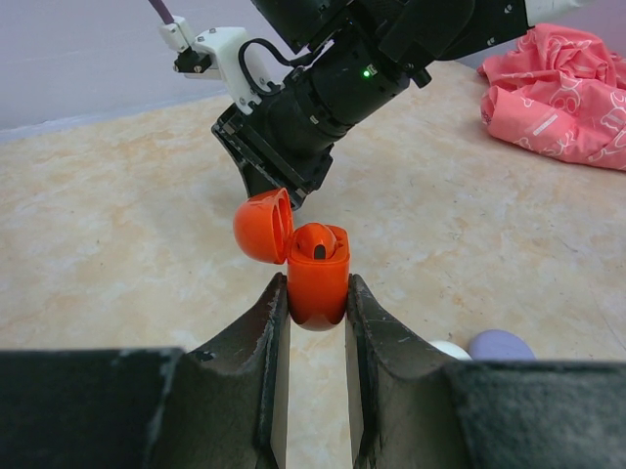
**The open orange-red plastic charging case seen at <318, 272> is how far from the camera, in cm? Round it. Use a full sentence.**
Relative to the camera, the open orange-red plastic charging case seen at <318, 272> sits at a depth of 12 centimeters.

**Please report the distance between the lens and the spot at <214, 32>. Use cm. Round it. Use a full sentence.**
Seen from the camera, the spot at <214, 32> lies at a depth of 30 centimeters.

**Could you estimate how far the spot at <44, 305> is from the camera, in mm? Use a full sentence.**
The spot at <44, 305> appears at a camera distance of 315 millimeters.

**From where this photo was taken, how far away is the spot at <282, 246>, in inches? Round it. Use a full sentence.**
Measured from the camera, the spot at <282, 246> is 5 inches away.

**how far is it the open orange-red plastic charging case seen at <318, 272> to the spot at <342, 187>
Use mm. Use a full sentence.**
Between the open orange-red plastic charging case seen at <318, 272> and the spot at <342, 187>, the distance is 353 millimeters.

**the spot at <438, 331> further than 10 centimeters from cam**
Yes

